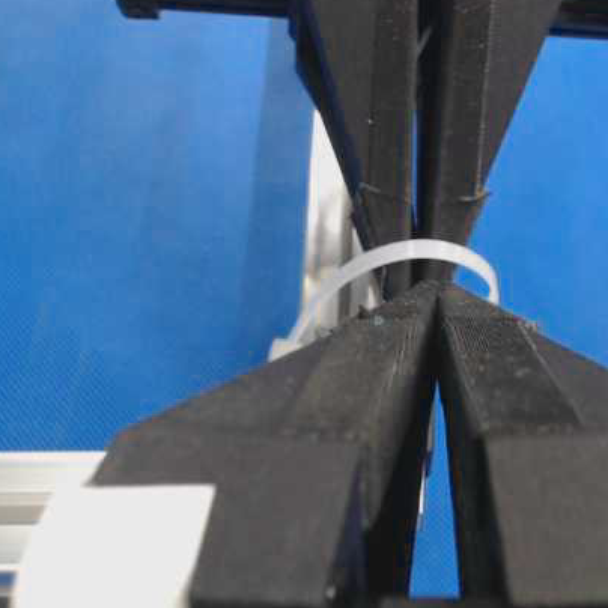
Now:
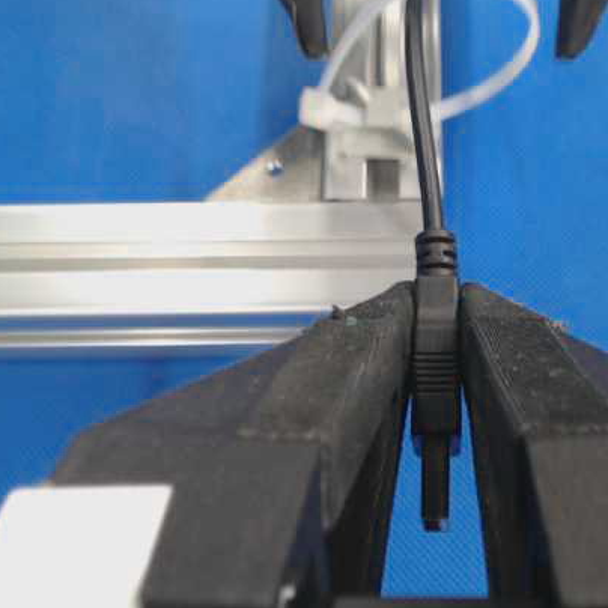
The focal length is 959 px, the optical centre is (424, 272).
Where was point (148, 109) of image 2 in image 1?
[121, 339]
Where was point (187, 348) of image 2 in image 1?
hidden
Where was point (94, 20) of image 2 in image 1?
[73, 247]
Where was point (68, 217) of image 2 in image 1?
[33, 464]
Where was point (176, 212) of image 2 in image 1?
hidden
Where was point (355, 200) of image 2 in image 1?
hidden
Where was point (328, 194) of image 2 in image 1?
hidden
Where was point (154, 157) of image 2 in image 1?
[124, 389]
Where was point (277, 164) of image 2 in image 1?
hidden
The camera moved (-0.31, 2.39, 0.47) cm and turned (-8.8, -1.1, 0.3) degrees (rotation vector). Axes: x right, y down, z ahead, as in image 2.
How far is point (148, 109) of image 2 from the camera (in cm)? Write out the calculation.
Same point in image 1: (121, 339)
Lens distortion: small
With the camera's turn undone = (121, 339) rotated by (8.8, 1.1, -0.3) degrees = (141, 193)
Disparity in y = 193 - 109 = 84 px
Pixels from centre = 193 - 272 = -79 px
Depth = (focal length * move down - pixels from centre * move ahead) / disparity = (959 * 2.39 - (-79) * 0.47) / 84 = (2292.01 - (-37.13)) / 84 = 2329.14 / 84 = 27.7 cm
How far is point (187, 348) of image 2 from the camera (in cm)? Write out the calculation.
Same point in image 1: hidden, so can't triangulate
Depth by eye: about 23.7 cm
